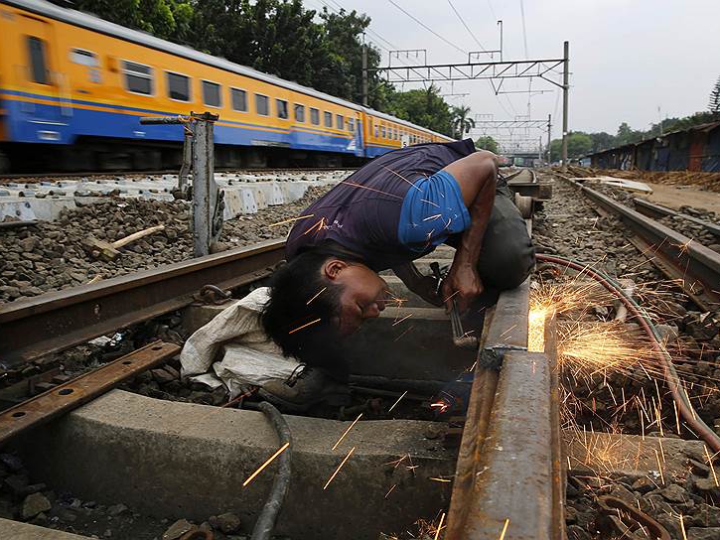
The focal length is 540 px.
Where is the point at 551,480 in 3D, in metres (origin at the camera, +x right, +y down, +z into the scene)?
(0.35, 0.38, 0.97)

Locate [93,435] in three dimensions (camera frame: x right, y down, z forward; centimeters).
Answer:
(-85, 53, 177)

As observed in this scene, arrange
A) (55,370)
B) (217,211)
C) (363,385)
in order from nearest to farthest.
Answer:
1. (55,370)
2. (363,385)
3. (217,211)

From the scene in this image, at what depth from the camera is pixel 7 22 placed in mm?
7564

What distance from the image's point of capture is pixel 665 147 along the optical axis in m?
23.2

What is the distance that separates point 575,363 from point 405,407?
793 millimetres

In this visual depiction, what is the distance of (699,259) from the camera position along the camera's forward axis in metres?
3.71

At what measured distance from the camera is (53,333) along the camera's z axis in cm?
238

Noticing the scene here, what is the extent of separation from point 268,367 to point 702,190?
16.3m

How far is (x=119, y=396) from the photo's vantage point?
6.38 ft

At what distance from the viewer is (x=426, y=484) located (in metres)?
1.54

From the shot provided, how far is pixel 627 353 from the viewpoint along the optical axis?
7.93ft

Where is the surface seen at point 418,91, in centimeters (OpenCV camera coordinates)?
(766, -2324, 7067)

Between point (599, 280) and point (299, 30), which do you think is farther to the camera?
point (299, 30)

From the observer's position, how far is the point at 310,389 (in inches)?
93.2

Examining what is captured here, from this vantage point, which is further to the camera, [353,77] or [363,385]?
[353,77]

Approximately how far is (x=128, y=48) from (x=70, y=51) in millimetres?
1142

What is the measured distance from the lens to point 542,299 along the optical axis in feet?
9.02

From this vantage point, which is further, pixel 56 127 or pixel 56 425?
pixel 56 127

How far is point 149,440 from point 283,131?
1307 centimetres

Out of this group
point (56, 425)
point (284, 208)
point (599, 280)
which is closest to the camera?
point (56, 425)

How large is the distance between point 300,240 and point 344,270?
0.32 m

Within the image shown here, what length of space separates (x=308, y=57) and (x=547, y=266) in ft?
96.7
